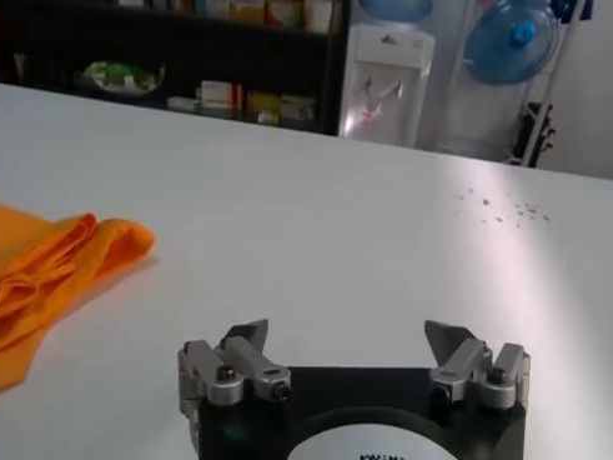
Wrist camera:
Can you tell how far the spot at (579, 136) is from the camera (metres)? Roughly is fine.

1.75

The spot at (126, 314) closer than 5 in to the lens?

no

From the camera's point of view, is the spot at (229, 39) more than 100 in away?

no

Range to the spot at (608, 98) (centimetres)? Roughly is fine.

165

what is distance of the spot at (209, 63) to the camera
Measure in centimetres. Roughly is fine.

193

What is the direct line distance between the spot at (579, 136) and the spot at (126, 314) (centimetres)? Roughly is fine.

204

